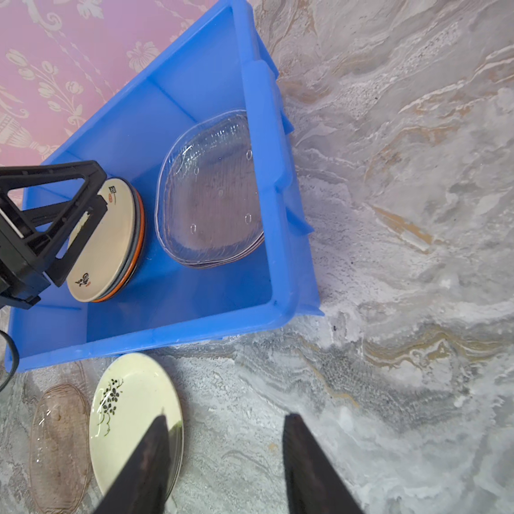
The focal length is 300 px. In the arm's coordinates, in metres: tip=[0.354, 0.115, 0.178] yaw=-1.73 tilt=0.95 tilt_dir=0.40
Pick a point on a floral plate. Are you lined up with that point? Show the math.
Floral plate: at (132, 406)
Where the gripper would land, going straight down: (353, 388)
Error right in the picture ≈ -0.245 m
Error up in the picture ≈ -0.029 m
Picture right, in the arm's axes = (cos(yaw), sin(yaw)) = (cos(-1.73), sin(-1.73)) = (-0.159, -0.987)
Picture up, in the arm's axes = (-sin(yaw), cos(yaw)) = (0.987, -0.159)
Move = error right × picture right + error up × picture up = -0.245 × (-0.159, -0.987) + (-0.029) × (0.987, -0.159) = (0.010, 0.246) m
Target = tip + move = (0.354, 0.115) + (0.010, 0.246) = (0.364, 0.361) m
Distance to move = √(0.010² + 0.246²) = 0.246 m
Lined up (within 0.02 m)? 0.246 ≥ 0.02, so no
